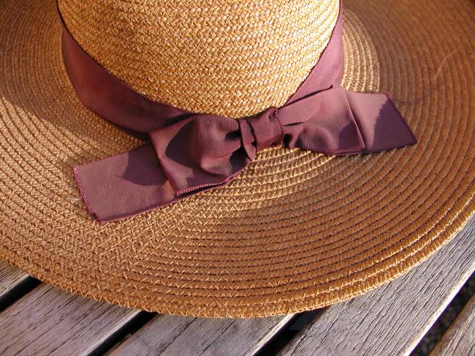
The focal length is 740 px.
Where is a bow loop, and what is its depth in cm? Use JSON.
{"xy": [199, 151], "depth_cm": 41.6}
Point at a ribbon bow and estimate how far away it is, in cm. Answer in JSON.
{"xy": [221, 138], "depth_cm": 41.7}
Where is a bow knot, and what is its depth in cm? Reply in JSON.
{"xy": [261, 131], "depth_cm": 42.0}
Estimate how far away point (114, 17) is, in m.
0.395
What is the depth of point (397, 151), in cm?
45.3
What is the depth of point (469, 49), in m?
0.495
